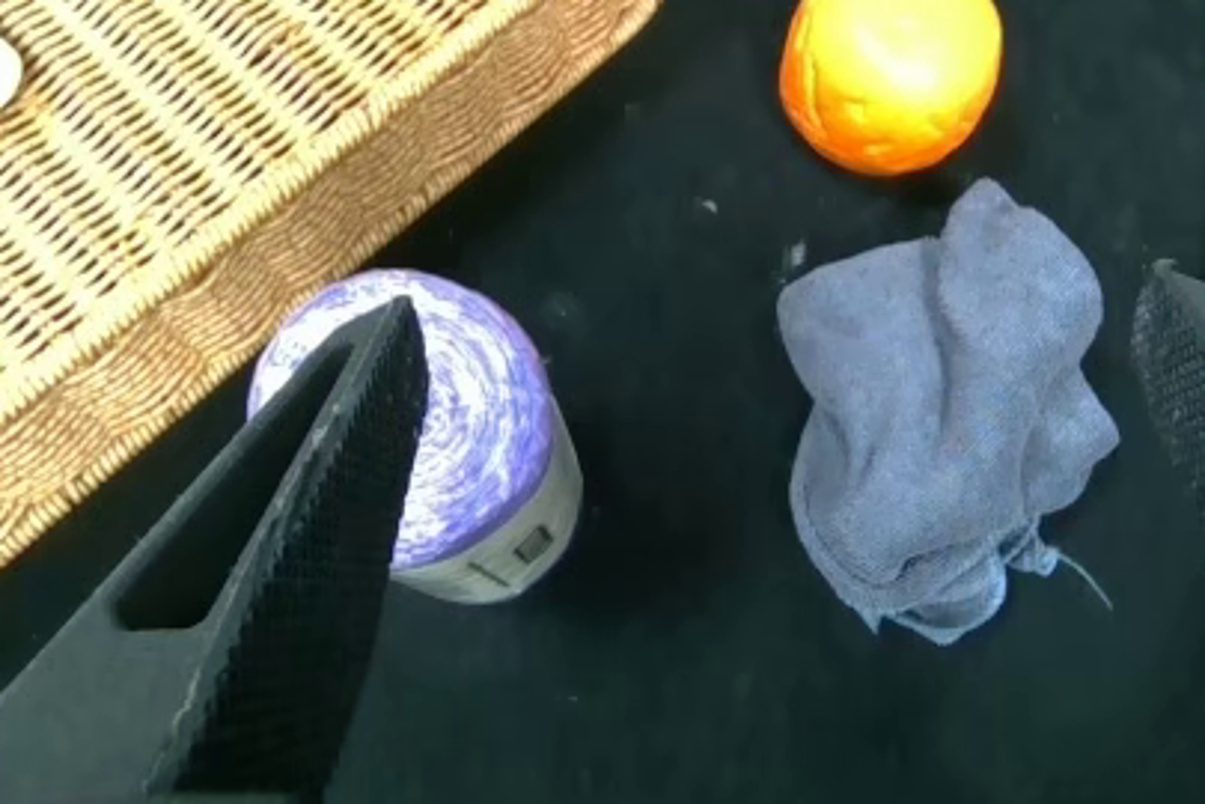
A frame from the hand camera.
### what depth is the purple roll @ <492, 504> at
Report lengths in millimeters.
193 millimeters.

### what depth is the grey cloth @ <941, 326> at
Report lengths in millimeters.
276 millimeters.

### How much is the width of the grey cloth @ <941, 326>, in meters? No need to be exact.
0.09 meters

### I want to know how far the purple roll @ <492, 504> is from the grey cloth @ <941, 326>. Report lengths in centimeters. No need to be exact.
14 centimeters or so.

